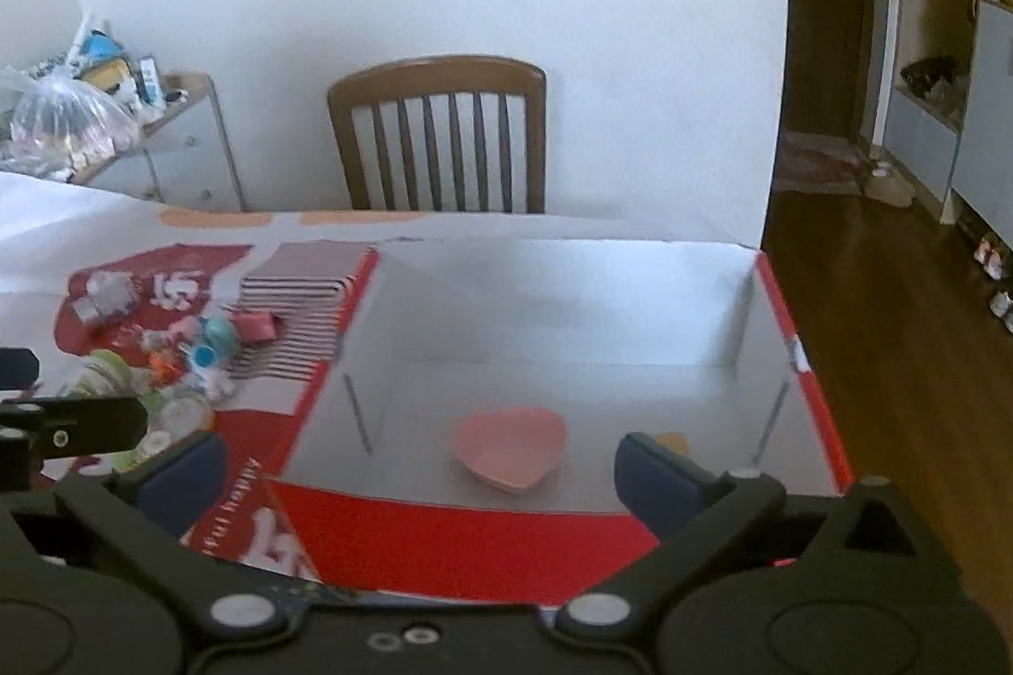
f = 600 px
required jaw opening for the pink heart-shaped dish near (509, 451) (centimetres): 6.9
distance camera to the pink heart-shaped dish near (509, 451) (centimetres): 36.5
